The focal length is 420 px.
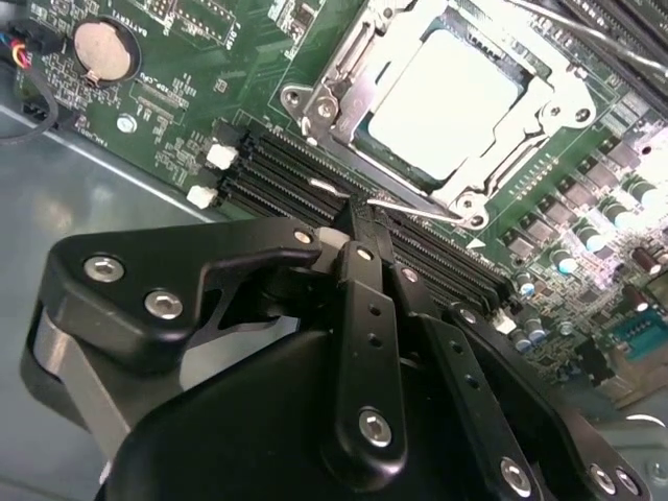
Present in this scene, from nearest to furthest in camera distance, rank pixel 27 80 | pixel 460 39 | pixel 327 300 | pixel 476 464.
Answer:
pixel 476 464 → pixel 327 300 → pixel 460 39 → pixel 27 80

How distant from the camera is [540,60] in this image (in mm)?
143

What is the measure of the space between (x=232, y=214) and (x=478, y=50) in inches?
4.64

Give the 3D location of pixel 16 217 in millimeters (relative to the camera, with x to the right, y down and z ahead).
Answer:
(-144, -14, 186)

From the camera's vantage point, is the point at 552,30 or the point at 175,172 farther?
the point at 175,172

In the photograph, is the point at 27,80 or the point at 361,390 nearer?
the point at 361,390

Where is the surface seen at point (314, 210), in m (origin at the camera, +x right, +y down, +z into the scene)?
(-0.008, -0.017, 0.183)

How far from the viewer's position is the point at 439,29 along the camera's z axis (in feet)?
0.446

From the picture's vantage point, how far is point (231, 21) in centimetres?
14.5

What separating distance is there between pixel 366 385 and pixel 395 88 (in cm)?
11.2

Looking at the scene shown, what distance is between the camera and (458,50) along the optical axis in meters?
0.138

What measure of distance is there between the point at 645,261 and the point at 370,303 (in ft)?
0.515

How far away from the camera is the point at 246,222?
0.104 metres

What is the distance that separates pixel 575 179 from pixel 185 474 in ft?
0.572

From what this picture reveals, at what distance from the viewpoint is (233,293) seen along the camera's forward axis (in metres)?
0.096

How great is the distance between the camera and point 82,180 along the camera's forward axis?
0.172 m

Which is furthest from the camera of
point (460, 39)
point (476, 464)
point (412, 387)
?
point (460, 39)

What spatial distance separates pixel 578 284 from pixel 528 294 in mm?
26

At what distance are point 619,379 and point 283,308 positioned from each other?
7.11 inches

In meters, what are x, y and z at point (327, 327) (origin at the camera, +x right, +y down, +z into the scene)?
(-0.001, 0.018, 0.093)

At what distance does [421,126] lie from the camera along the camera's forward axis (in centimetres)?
15.3

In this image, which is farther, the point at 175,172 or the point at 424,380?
the point at 175,172

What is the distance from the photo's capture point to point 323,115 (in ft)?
0.509
